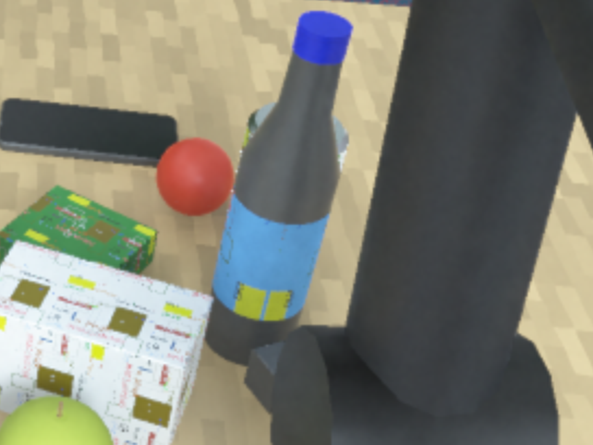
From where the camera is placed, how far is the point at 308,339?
24.44 inches

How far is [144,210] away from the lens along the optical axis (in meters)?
0.971

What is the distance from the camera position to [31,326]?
73.3 centimetres

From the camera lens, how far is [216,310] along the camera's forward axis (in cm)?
84.7

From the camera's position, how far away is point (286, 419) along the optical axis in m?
0.648

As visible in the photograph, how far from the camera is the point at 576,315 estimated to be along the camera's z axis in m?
0.975

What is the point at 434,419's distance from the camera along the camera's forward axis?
1.962ft

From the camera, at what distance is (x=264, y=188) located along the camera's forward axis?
2.563 ft
